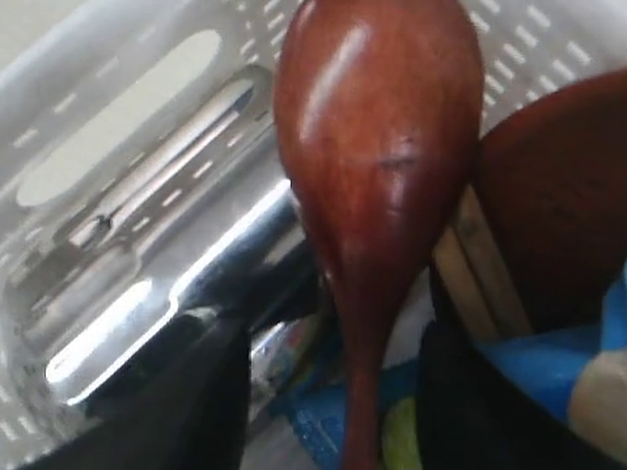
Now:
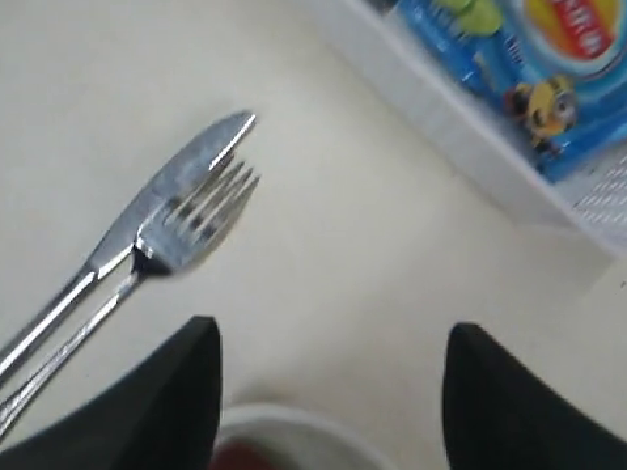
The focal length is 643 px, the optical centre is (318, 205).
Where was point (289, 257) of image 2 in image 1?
out of view
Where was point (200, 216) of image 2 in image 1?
out of view
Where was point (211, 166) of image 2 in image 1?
out of view
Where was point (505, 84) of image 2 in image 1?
out of view
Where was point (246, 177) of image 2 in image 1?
out of view
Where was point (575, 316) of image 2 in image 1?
out of view
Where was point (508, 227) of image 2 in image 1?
out of view
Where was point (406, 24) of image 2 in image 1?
[306, 459]
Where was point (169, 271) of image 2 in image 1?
out of view
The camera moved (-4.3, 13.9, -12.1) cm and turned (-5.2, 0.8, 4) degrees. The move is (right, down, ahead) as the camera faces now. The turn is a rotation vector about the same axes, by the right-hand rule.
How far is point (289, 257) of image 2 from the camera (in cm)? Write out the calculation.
Same point in image 1: out of view, so can't triangulate
Depth by eye: about 30.0 cm
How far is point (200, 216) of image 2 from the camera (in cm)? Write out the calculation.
Same point in image 1: out of view, so can't triangulate
Depth by eye: about 29.8 cm
